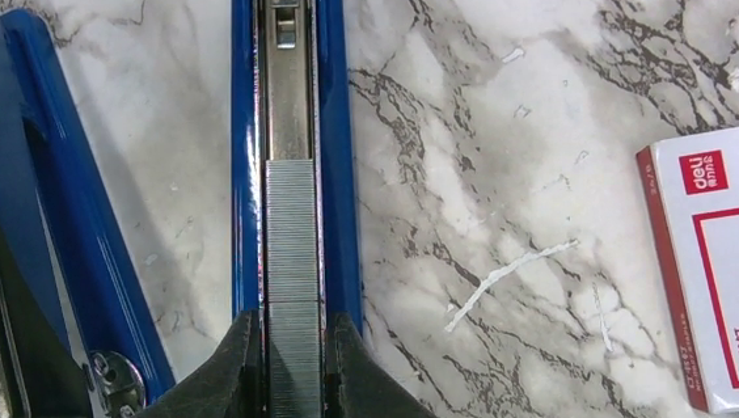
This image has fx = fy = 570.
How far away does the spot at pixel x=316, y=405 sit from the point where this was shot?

It's roughly 5.0 inches from the lens.

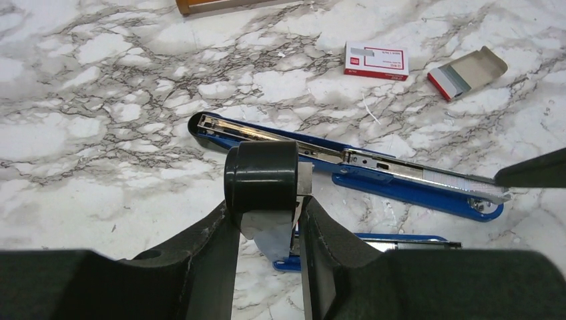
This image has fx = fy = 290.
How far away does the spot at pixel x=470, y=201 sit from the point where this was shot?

It's roughly 9.9 inches from the lens.

